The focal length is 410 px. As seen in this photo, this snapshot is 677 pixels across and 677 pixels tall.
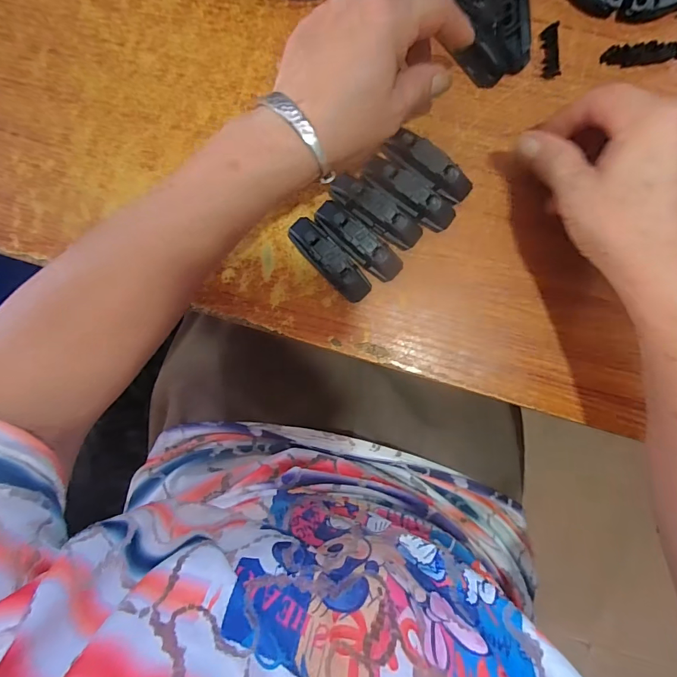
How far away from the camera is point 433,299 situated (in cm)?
30.8

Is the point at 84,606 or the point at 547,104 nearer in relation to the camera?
the point at 84,606

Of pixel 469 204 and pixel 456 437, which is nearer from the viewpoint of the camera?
pixel 469 204

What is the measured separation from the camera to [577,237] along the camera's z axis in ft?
0.808

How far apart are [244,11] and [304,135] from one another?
170 millimetres

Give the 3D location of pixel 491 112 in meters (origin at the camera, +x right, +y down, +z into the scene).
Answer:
(0.110, -0.164, 0.307)

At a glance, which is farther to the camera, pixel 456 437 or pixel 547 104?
pixel 456 437

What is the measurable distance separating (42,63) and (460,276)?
14.10 inches

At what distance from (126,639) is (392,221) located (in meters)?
0.271

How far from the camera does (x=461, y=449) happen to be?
406mm

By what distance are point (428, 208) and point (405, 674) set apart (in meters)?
0.264

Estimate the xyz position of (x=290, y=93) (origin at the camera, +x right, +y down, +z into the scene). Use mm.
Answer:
(-26, -131, 222)

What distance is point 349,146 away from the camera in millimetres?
229

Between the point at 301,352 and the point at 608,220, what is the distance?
0.277 m

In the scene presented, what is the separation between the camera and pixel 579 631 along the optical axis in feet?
3.088

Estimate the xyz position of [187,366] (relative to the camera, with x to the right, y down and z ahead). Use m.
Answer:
(-0.147, 0.027, 0.392)

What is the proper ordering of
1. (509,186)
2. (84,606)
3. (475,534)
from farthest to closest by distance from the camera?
(475,534), (509,186), (84,606)

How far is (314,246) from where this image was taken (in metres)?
0.289

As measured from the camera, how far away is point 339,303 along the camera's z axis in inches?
12.14

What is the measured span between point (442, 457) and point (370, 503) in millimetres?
111

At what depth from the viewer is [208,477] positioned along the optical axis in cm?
36.7

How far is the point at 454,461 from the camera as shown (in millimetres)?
406

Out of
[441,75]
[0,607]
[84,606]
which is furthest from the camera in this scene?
[441,75]
